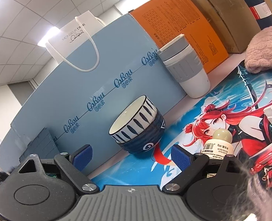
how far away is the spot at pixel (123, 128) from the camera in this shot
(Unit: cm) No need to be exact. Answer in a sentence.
In this image, the depth of the spot at pixel (123, 128) is roughly 24 cm.
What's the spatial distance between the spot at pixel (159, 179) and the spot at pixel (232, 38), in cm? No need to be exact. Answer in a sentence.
Between the spot at pixel (159, 179) and the spot at pixel (232, 38), the distance is 42 cm.
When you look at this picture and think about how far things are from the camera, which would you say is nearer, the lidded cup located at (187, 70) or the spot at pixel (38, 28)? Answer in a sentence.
Looking at the lidded cup located at (187, 70) and the spot at pixel (38, 28), the camera sits closer to the lidded cup located at (187, 70).
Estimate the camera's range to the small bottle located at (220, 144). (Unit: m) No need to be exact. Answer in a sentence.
The z-distance from the camera to the small bottle located at (220, 144) is 0.13 m.
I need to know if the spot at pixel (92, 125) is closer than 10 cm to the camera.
no
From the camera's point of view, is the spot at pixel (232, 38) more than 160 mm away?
yes
